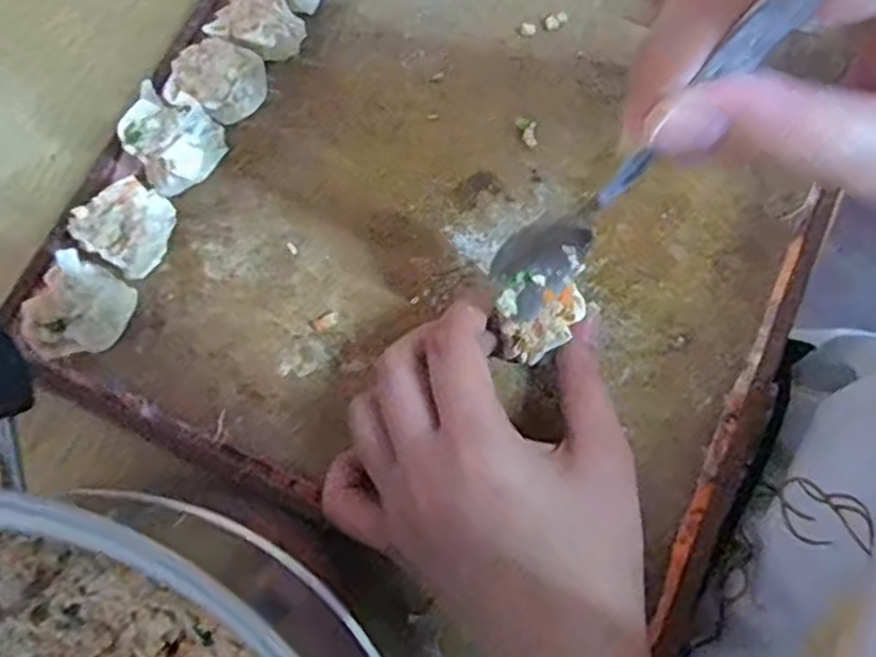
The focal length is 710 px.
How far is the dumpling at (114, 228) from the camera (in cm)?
29.3
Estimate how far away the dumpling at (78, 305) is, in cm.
28.2
